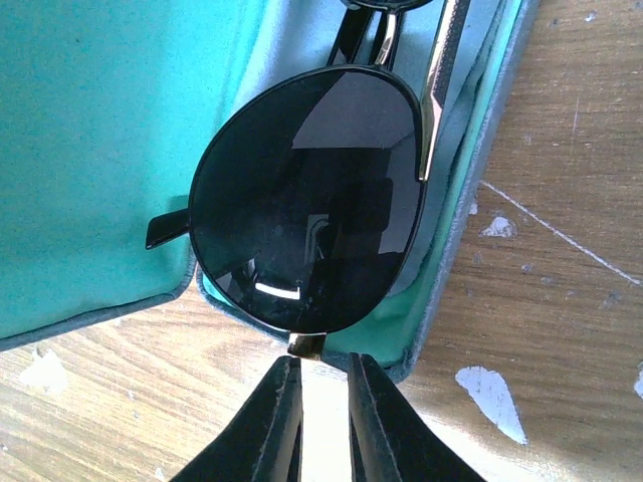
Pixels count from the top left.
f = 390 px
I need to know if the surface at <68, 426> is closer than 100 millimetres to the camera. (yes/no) No.
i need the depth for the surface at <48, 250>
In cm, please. It's about 8.3 centimetres away.
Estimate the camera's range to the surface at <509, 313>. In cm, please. Depth: 9.7 centimetres.
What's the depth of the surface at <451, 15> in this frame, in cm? It's roughly 8.6 centimetres from the lens.
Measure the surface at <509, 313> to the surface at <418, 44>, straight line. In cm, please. They're about 7.1 centimetres apart.
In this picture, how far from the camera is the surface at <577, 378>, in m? Close to 0.092 metres.
